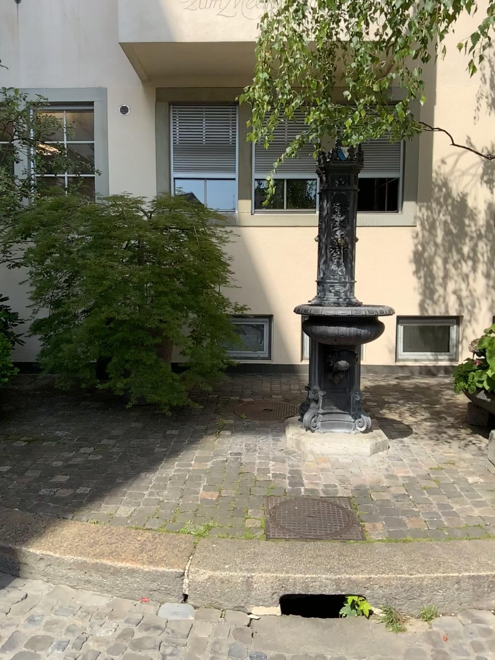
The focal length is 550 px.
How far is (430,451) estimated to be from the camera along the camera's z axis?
12.6 feet

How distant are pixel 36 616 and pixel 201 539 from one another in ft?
2.56

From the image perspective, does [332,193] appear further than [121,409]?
No

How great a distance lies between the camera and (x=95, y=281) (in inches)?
165

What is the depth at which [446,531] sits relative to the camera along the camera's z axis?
274 cm

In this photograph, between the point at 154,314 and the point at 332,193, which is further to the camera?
the point at 154,314

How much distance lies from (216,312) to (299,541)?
2.39m

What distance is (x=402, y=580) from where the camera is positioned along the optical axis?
95.7 inches

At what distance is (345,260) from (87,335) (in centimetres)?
207

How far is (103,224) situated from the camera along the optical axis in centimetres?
436

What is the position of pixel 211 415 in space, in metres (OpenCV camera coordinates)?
(-0.32, 0.75, 4.73)

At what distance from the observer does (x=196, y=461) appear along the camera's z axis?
144 inches

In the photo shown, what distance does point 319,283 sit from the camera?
12.9 feet

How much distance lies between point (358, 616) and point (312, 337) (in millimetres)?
1696

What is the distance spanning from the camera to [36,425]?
14.3 ft

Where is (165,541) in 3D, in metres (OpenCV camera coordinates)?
(-0.40, 1.02, 2.63)

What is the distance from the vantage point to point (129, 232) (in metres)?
4.38

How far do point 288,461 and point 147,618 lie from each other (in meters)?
1.57

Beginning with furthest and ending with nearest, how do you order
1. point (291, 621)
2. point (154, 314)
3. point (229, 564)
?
point (154, 314) → point (229, 564) → point (291, 621)

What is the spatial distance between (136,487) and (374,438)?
174 centimetres

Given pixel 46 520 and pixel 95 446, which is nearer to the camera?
pixel 46 520

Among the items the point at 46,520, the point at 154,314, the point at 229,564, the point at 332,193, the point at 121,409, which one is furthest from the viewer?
the point at 121,409

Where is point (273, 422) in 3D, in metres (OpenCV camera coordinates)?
(0.20, 0.78, 4.53)
